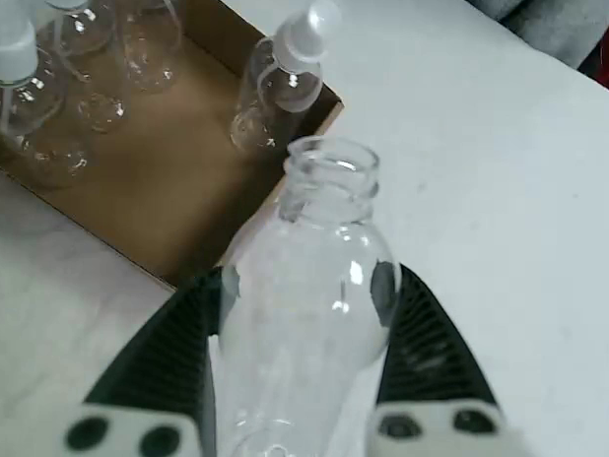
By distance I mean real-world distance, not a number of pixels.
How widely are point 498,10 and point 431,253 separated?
0.25 metres

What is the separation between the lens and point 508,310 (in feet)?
1.12

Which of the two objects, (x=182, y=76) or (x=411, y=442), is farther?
(x=182, y=76)

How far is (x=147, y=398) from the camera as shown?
84 millimetres

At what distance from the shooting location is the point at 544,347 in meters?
0.34

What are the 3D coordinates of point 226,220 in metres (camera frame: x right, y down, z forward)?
(-0.054, -0.006, 0.309)

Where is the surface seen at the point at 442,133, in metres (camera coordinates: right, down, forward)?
(0.117, -0.080, 0.373)

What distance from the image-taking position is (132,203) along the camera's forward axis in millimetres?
294

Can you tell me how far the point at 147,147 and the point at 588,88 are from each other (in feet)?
1.38

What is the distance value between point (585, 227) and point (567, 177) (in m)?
0.05

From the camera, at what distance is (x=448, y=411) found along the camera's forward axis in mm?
78

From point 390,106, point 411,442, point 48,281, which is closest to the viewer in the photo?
point 411,442

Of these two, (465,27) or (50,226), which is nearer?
(50,226)

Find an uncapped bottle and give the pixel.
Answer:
(309, 220)

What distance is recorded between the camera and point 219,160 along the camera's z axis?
0.32 m

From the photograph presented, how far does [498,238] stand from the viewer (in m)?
0.36

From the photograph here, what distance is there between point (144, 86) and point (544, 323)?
1.143 ft

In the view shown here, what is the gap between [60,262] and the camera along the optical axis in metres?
0.27
